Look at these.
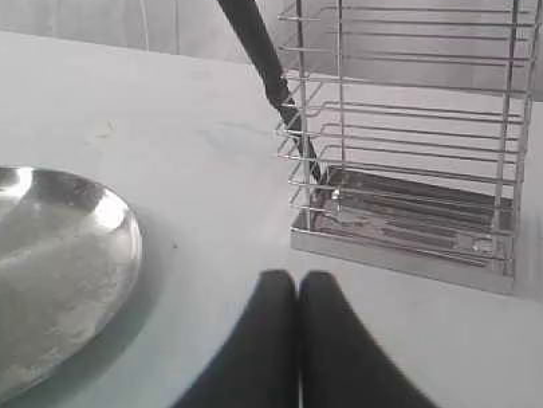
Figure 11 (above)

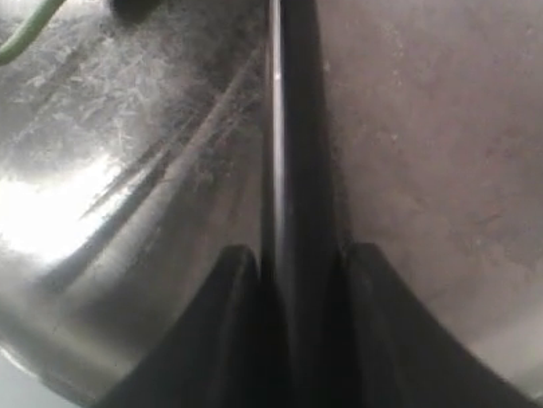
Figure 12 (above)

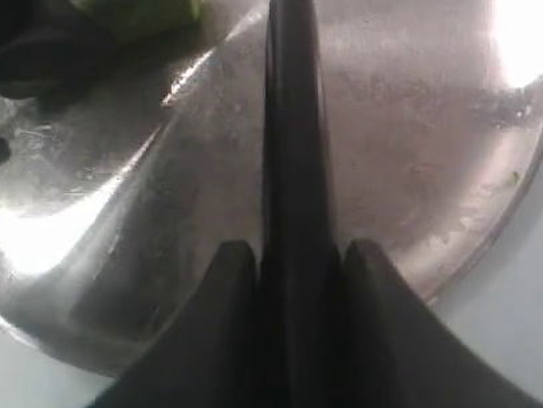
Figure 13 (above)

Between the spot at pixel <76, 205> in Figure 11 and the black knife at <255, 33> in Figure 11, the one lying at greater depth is the spot at pixel <76, 205> in Figure 11.
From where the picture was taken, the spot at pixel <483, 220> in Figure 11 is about 0.492 m away.
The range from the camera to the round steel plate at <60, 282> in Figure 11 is 0.428 m.
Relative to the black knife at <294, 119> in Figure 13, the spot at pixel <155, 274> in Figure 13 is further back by 0.111 m.
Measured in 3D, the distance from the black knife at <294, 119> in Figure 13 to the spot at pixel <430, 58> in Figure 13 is 0.146 m.
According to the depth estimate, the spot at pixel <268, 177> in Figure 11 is 0.560 m from the camera.
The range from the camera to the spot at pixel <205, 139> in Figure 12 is 0.180 m.
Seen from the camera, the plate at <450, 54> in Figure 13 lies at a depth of 0.259 m.
